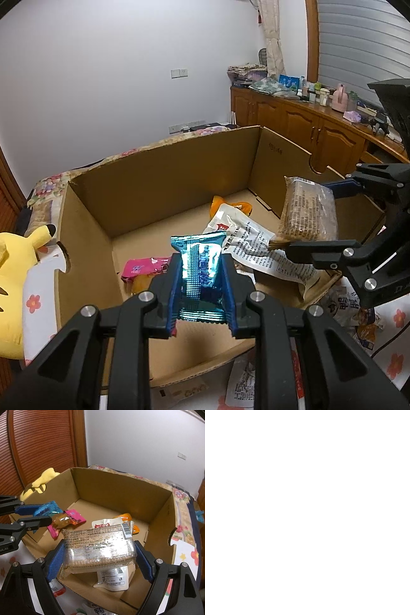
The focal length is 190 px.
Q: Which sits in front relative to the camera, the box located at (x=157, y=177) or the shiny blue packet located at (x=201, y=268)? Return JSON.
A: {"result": "shiny blue packet"}
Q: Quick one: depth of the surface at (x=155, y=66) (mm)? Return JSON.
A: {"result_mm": 1444}
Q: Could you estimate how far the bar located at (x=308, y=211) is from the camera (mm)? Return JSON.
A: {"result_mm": 139}
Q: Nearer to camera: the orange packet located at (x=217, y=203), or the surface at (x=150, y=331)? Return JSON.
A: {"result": "surface at (x=150, y=331)"}
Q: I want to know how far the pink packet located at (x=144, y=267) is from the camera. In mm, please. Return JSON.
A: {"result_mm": 245}
